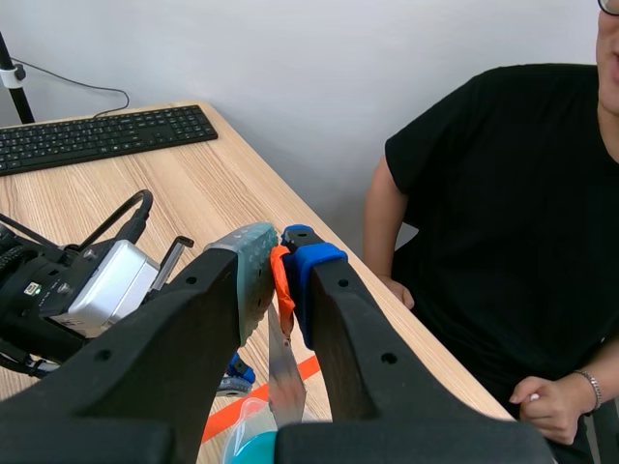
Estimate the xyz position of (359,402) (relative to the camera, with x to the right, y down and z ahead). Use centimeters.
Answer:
(0.8, 3.0, 6.4)

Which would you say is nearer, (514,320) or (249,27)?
(514,320)

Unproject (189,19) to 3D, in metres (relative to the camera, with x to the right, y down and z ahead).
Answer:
(-0.252, -0.419, 0.747)

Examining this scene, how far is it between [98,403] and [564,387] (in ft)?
2.465

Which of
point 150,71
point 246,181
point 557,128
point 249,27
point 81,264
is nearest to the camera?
point 81,264

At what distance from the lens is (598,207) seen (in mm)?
524

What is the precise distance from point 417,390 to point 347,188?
3.101 feet

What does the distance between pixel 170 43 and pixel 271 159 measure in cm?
33.3

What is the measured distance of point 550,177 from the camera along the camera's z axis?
55.0 cm

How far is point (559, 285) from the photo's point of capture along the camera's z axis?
0.580m

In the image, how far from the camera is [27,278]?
0.794 feet

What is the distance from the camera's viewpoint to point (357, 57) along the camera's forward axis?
0.771 m

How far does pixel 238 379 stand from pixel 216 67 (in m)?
0.727

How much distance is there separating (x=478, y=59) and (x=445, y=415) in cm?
84.7

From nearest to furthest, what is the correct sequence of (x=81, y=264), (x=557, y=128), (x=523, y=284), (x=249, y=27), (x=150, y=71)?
(x=81, y=264) < (x=557, y=128) < (x=523, y=284) < (x=249, y=27) < (x=150, y=71)

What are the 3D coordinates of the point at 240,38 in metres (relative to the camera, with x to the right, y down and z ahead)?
(-0.152, -0.390, 0.763)

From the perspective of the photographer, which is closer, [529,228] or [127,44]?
[529,228]

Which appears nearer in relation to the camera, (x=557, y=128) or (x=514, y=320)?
(x=557, y=128)

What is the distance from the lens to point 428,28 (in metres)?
0.722

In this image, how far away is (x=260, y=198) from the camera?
2.180 feet

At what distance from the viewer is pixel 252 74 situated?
2.662 feet

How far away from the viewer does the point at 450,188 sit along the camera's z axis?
658 mm

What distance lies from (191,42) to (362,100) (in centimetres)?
37.7
